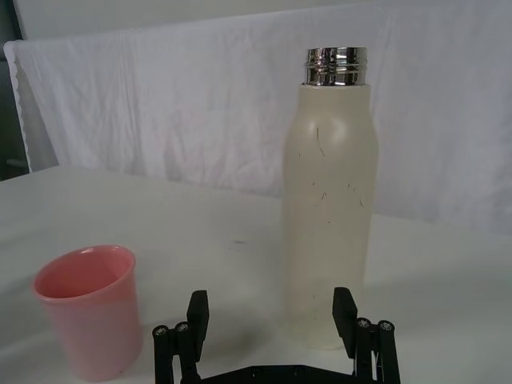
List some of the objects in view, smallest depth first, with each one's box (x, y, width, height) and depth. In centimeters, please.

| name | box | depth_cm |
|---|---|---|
| cream metal bottle | [282, 48, 96, 301] | 19.2 |
| pink plastic cup | [34, 246, 108, 136] | 19.8 |
| white cloth | [5, 0, 507, 234] | 62.8 |

